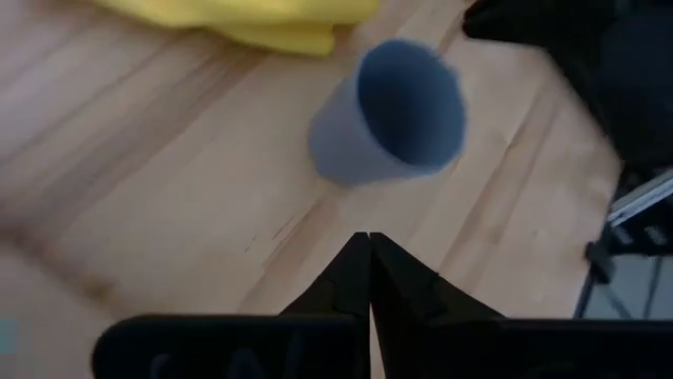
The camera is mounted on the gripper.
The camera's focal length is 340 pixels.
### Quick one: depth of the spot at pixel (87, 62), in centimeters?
Roughly 22.3 centimeters.

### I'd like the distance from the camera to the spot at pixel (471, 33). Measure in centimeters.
I'd estimate 21.0 centimeters.

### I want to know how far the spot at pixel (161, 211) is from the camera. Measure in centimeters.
Roughly 23.1 centimeters.

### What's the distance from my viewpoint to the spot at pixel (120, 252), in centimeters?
That's 21.7 centimeters.

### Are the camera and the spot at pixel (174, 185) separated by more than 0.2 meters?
yes

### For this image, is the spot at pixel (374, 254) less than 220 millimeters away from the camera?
yes

